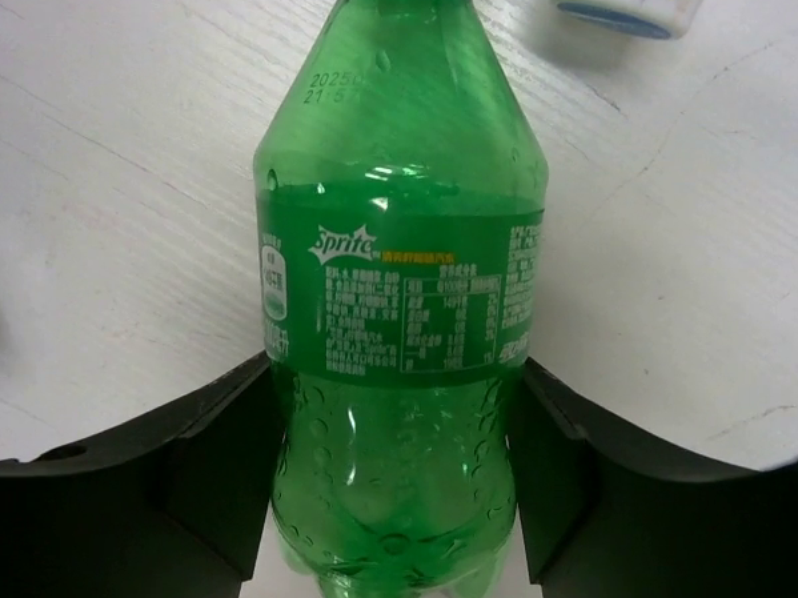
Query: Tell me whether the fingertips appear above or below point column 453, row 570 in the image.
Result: above
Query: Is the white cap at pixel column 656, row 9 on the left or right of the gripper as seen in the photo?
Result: right
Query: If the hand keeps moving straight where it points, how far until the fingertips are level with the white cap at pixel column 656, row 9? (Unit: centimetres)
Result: 1.9 cm
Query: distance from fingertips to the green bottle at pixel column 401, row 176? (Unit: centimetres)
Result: 6.8 cm
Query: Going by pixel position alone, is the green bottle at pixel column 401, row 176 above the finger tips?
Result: yes
